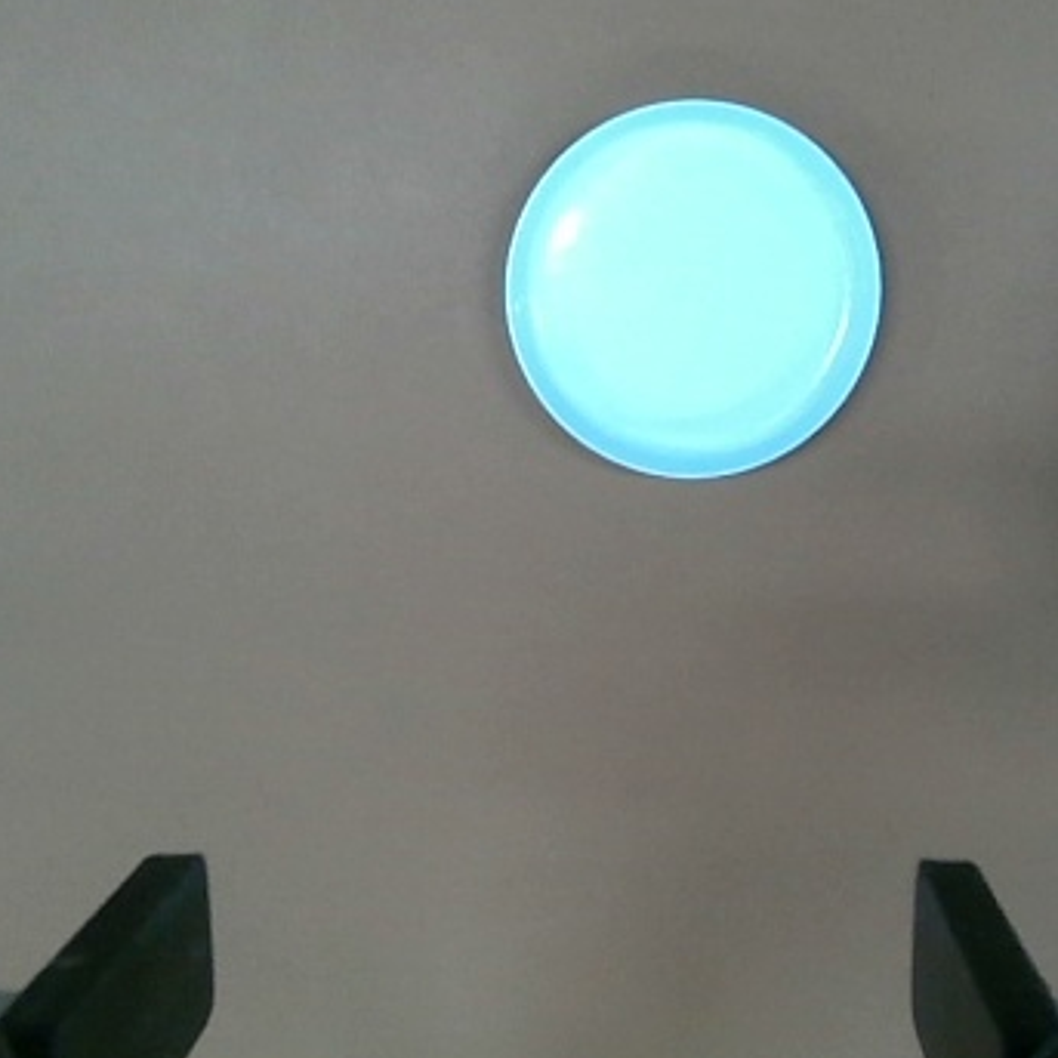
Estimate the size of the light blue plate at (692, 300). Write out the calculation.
Real size ≈ 18.5 cm
Edge pixels: (694, 103), (694, 476)
Size in the image = 476 − 103 = 373 px
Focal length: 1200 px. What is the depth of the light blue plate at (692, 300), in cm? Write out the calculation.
Distance from the camera = focal length × real size / size in the image = 1200 × 18.5 / 373 = 59.5 cm
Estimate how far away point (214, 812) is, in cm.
66.4
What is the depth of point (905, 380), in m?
0.62
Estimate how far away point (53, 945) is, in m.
0.68
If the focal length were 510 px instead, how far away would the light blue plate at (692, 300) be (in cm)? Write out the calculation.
Distance from the camera = focal length × real size / size in the image = 510 × 18.5 / 373 = 25.3 cm
